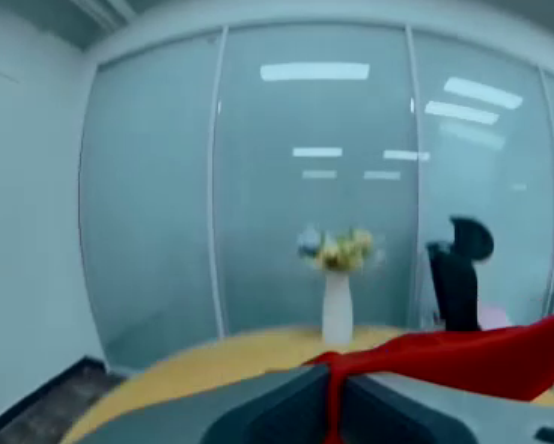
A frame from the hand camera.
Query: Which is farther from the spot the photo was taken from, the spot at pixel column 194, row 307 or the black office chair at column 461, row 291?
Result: The spot at pixel column 194, row 307.
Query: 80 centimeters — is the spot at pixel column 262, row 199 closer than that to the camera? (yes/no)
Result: No.
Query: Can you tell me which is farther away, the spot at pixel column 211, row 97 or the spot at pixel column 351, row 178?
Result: The spot at pixel column 211, row 97.
